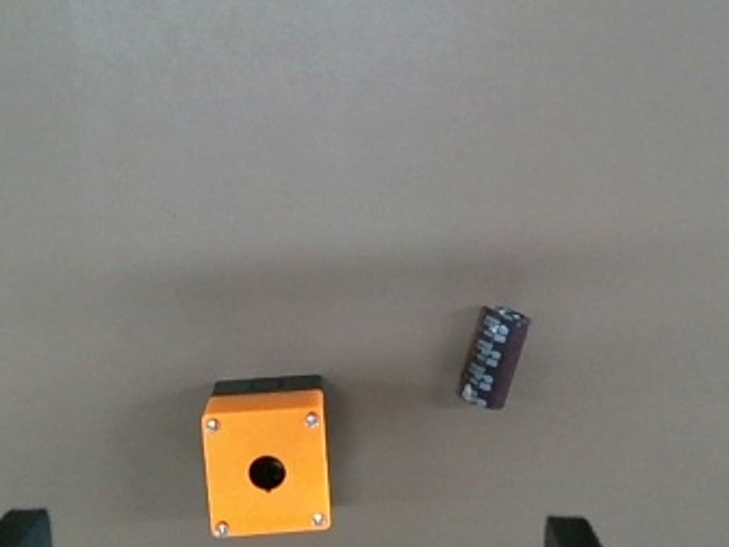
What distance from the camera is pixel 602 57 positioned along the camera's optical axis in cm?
52.9

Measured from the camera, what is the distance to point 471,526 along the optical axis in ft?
1.935

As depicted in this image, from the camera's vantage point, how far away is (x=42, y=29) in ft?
1.657

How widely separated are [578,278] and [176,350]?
0.268 meters

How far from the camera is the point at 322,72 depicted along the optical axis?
0.521 meters

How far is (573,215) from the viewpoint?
549 mm

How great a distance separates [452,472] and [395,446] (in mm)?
44

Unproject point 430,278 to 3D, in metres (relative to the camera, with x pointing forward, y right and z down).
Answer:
(0.552, 0.043, 0.003)

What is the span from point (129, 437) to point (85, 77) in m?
0.236

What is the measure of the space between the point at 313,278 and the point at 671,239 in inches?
9.38

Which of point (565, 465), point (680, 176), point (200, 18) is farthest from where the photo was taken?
point (565, 465)

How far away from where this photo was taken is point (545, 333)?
1.851ft

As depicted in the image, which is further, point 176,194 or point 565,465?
point 565,465

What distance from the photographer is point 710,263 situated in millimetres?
561

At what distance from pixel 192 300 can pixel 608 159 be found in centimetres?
28.5

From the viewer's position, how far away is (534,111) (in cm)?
53.3

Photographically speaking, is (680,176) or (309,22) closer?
(309,22)

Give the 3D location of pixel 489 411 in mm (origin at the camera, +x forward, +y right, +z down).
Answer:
(573, 84, 93)

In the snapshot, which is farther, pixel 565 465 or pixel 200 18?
pixel 565 465

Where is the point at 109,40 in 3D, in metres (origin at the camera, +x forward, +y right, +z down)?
(0.509, -0.157, -0.144)

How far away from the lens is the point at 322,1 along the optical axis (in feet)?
1.678

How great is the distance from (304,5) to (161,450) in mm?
305

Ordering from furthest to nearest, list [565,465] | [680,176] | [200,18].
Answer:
[565,465]
[680,176]
[200,18]
